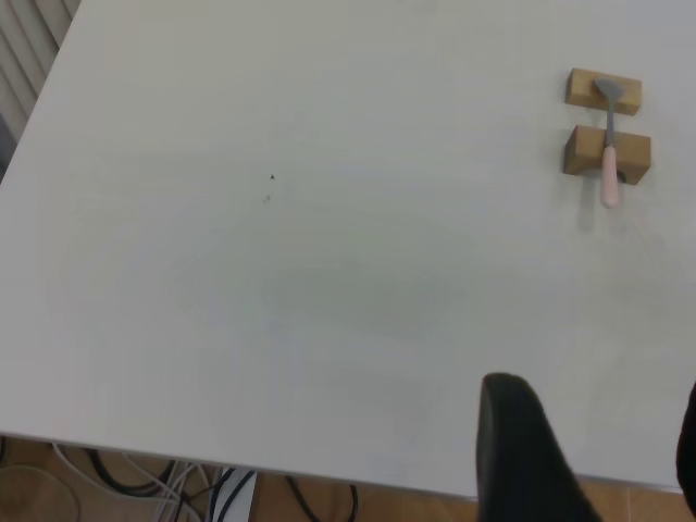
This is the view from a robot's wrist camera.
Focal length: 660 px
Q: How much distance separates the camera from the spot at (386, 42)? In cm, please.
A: 61.9
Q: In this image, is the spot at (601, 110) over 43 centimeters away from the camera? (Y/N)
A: Y
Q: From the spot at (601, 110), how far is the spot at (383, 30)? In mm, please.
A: 211
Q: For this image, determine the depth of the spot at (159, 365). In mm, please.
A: 479
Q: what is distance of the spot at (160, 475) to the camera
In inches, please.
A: 50.0
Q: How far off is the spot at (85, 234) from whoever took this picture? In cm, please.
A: 52.3
